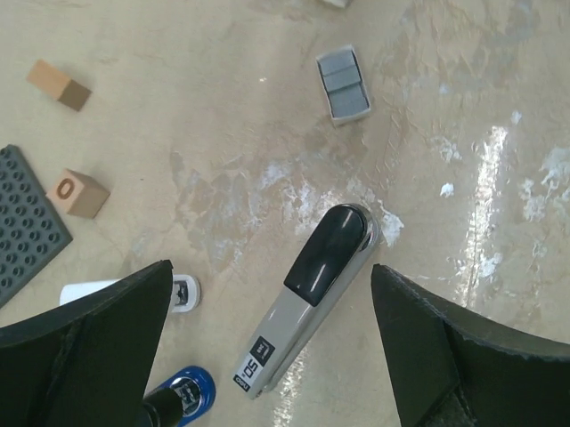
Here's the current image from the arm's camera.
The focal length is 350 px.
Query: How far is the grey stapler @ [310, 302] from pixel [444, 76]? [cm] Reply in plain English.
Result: The Euclidean distance from the grey stapler @ [310, 302] to pixel [444, 76] measures 19.6 cm.
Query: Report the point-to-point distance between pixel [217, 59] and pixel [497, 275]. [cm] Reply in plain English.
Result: Going straight from pixel [217, 59] to pixel [497, 275] covers 28.6 cm.
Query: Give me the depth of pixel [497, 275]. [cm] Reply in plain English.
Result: Relative to the camera, pixel [497, 275] sits at a depth of 23.3 cm.
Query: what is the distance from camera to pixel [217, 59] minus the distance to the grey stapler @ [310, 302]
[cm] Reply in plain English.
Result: The range offset of pixel [217, 59] beyond the grey stapler @ [310, 302] is 10.1 cm.
